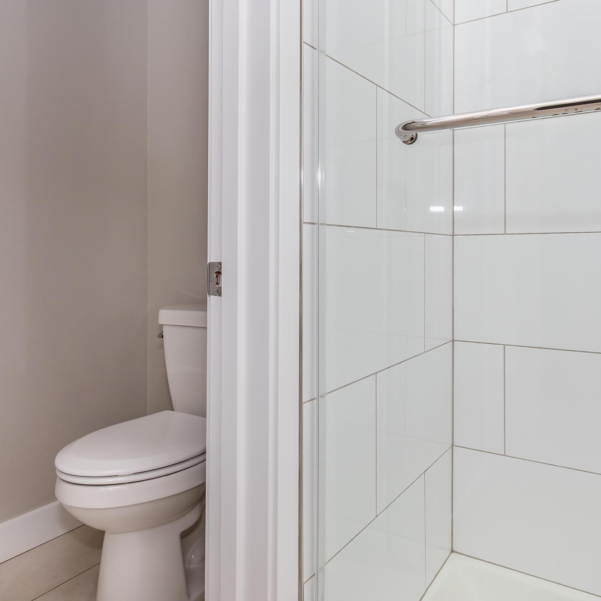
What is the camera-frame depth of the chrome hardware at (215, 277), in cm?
82.5
